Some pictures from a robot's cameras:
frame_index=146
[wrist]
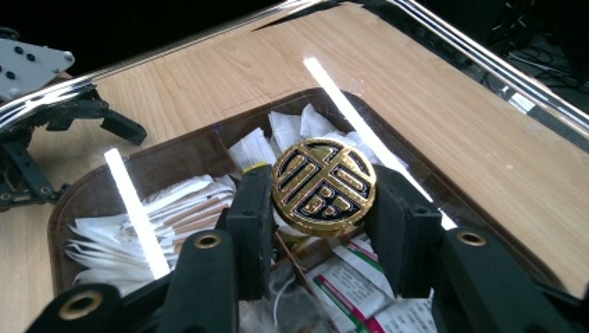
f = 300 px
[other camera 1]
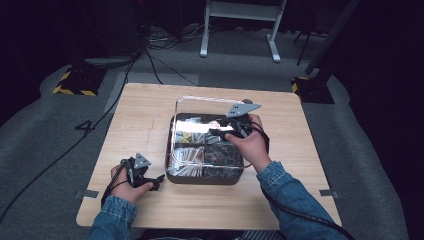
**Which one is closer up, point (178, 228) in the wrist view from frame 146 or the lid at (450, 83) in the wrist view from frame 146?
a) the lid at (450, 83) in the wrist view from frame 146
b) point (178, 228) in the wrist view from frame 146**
b

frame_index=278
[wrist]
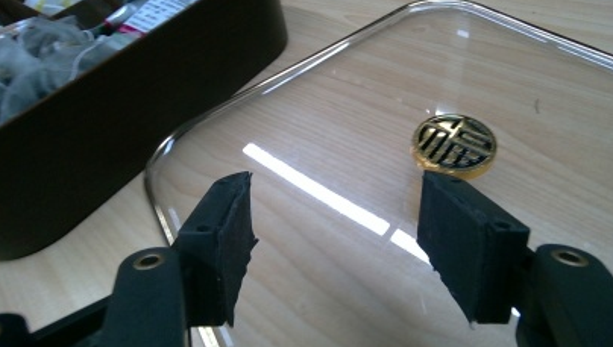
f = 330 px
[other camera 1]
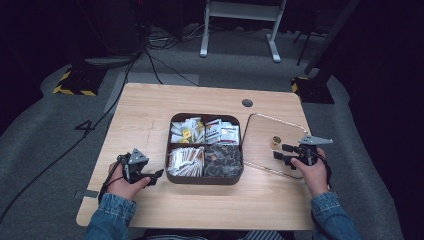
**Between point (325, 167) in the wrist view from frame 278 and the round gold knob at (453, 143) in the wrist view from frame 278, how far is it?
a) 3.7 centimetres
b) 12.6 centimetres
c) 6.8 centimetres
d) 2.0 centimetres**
c

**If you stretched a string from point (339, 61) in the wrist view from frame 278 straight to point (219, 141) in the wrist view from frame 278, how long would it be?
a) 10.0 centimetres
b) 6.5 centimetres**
a

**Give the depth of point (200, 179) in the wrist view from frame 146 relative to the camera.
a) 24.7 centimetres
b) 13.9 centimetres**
a

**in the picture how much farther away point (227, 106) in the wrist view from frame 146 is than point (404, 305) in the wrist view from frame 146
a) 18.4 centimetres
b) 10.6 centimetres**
a

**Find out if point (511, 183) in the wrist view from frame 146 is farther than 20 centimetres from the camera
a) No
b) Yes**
b

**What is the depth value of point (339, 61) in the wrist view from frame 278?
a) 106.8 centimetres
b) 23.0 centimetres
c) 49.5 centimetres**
b

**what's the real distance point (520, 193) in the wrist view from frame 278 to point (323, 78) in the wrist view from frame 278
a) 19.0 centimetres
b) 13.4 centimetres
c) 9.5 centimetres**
b

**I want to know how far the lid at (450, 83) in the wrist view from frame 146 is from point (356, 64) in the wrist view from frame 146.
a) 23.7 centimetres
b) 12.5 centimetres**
b

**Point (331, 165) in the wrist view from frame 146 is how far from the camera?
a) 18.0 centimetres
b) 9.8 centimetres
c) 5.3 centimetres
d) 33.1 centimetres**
b

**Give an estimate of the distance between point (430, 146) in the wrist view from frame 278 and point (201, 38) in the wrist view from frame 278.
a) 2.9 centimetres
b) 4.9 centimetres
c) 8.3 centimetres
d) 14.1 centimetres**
d

